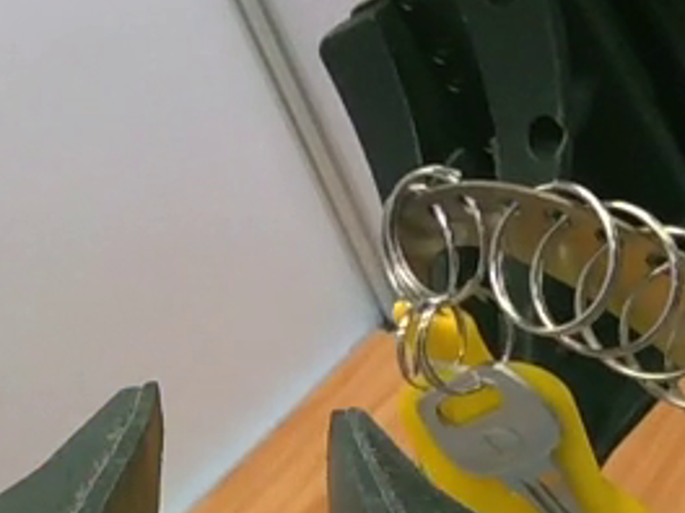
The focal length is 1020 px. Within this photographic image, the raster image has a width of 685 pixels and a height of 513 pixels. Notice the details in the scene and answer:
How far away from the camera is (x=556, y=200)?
14.9cm

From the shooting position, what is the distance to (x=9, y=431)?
83.1 cm

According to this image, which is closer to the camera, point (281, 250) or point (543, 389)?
point (543, 389)

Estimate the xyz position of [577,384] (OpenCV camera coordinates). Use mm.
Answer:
(49, 27, 217)

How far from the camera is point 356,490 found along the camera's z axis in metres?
0.109

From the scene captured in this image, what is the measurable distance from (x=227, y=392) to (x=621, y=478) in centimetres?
40.4

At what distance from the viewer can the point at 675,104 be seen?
0.239m

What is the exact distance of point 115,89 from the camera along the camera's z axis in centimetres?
90.9

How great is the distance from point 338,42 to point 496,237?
10.7 centimetres

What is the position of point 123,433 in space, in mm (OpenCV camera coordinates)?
(-26, 21, 119)

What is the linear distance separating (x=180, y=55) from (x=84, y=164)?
152mm

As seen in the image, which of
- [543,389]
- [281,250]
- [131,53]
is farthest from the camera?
[281,250]

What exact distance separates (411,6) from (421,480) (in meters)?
0.159

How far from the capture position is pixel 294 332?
3.458ft

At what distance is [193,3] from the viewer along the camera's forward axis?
97.2cm

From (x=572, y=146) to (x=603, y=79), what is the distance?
0.051ft

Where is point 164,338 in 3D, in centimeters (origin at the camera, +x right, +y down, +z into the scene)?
(-16.8, 7.7, 94.0)

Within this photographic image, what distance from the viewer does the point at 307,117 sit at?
1.041 metres

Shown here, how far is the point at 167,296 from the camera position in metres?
0.944

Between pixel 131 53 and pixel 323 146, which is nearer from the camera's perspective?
pixel 131 53

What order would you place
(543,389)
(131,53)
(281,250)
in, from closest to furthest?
(543,389) → (131,53) → (281,250)

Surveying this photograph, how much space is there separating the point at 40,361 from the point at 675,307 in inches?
30.53
